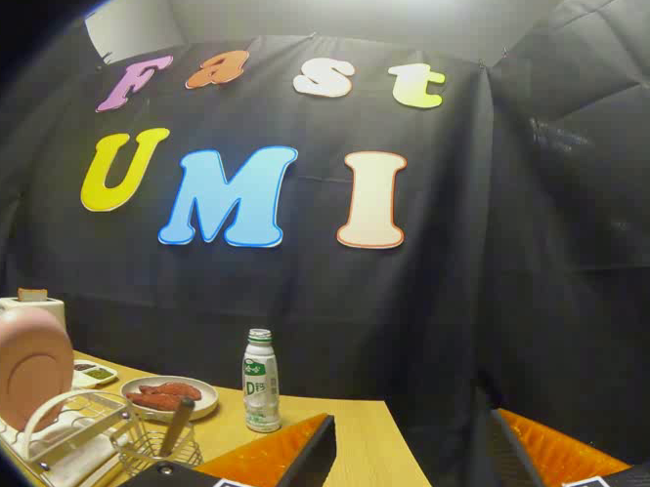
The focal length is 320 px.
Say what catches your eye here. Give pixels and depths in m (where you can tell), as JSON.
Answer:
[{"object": "small white bottle", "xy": [261, 381], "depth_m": 0.444}, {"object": "dish rack", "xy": [60, 432]}, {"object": "wire basket", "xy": [159, 452]}, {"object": "pink plate", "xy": [24, 364]}, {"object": "toaster", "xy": [44, 304]}]

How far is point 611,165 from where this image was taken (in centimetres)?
40.8

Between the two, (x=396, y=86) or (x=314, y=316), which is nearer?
(x=314, y=316)

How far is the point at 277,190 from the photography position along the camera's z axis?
82.6cm

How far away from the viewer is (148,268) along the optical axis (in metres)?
0.758

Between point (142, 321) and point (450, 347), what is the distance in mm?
798

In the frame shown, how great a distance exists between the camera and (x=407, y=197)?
82.6cm

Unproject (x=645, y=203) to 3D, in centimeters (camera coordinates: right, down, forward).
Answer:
(50.8, -10.9, 32.8)

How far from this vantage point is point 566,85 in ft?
1.749

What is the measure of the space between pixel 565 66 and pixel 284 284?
95.6 centimetres

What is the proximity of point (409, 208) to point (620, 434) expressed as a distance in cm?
76.2

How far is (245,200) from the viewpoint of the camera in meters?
0.819

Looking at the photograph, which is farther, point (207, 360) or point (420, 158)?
point (420, 158)

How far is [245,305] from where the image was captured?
0.728 meters

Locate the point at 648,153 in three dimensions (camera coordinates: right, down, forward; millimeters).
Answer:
(520, -220, 318)

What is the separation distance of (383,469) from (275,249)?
0.600 m

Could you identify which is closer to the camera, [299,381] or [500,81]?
[299,381]

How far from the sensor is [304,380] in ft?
2.201
